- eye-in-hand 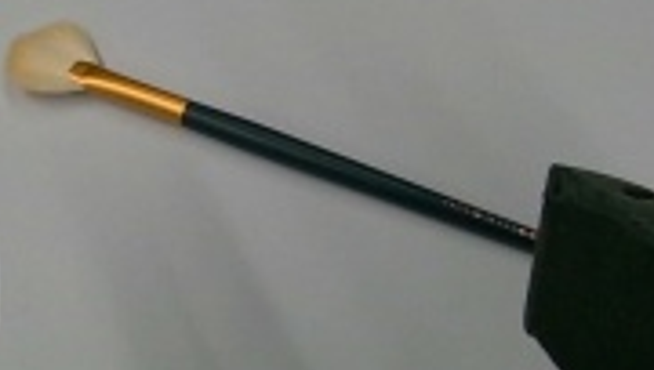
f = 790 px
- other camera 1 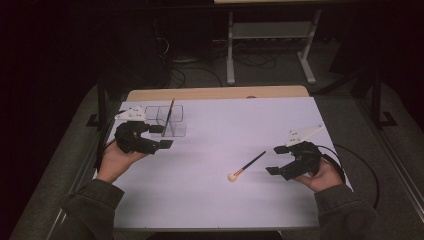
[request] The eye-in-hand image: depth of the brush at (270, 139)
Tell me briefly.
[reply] The depth of the brush at (270, 139) is 0.205 m.
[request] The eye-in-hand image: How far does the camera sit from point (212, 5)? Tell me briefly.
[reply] Point (212, 5) has a depth from the camera of 0.228 m.
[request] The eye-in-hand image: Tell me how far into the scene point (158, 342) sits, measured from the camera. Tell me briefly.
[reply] Seen from the camera, point (158, 342) lies at a depth of 0.184 m.
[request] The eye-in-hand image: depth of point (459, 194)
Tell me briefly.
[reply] Looking through the camera, point (459, 194) is about 0.209 m away.
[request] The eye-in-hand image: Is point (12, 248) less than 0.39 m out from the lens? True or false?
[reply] true
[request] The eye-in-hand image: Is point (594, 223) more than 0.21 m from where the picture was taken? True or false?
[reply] false
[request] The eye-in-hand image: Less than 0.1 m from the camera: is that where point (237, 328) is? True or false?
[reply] false
